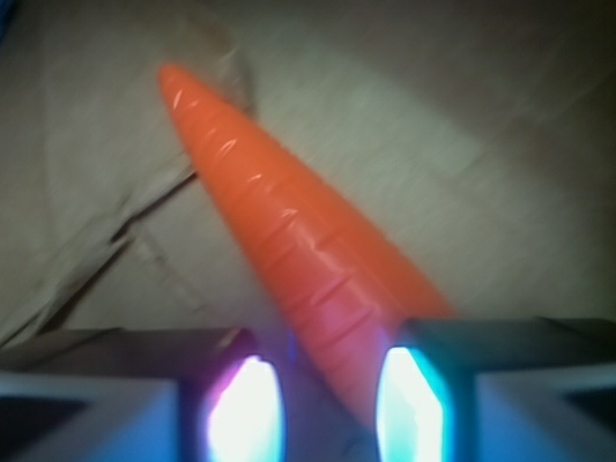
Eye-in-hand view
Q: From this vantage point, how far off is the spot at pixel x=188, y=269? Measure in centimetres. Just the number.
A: 9.3
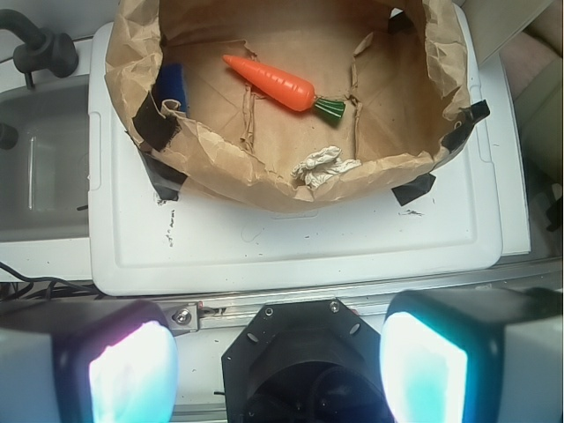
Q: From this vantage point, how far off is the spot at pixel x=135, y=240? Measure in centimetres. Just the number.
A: 28.7
